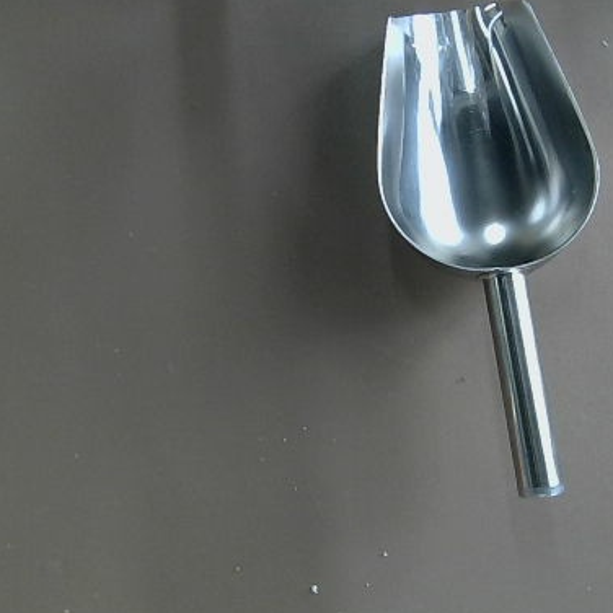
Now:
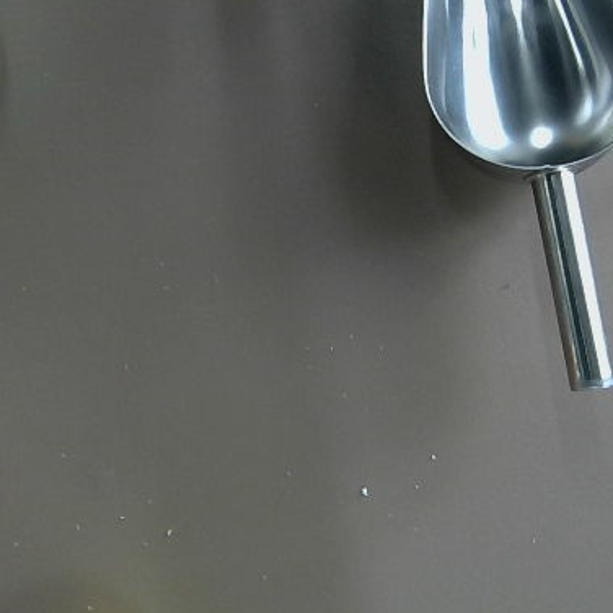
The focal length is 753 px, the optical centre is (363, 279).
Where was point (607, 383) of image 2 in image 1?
[554, 492]
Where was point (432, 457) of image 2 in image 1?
[384, 554]
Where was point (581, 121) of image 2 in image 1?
[534, 219]
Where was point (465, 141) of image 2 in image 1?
[419, 238]
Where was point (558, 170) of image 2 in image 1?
[509, 271]
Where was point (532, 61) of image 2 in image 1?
[487, 156]
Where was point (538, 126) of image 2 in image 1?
[493, 222]
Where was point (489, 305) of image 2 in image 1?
[444, 399]
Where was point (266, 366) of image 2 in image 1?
[218, 456]
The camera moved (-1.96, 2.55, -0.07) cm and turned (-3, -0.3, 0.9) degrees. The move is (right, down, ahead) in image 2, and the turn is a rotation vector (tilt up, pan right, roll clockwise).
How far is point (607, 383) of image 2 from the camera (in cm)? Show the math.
Match in image 1: (554, 492)
Lens distortion: small
With the camera's turn undone = (554, 492) rotated by (3, 0.3, -0.9) degrees = (559, 447)
Shift in y = 447 − 383 = 64 px
Pixels from centre = 447 − 279 = 168 px
Depth = (focal length × move down − pixels from centre × move ahead) / shift = (753 × 2.55 − 168 × (-0.07)) / 64 = (1920.15 − (-11.76)) / 64 = 1931.91 / 64 = 30.2 cm
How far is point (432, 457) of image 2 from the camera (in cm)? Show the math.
Match in image 1: (384, 554)
Lens distortion: small
With the camera's turn undone = (384, 554) rotated by (3, 0.3, -0.9) degrees = (391, 510)
Shift in y = 510 − 457 = 53 px
Pixels from centre = 510 − 279 = 231 px
Depth = (focal length × move down − pixels from centre × move ahead) / shift = (753 × 2.55 − 231 × (-0.07)) / 53 = (1920.15 − (-16.17)) / 53 = 1936.32 / 53 = 36.5 cm
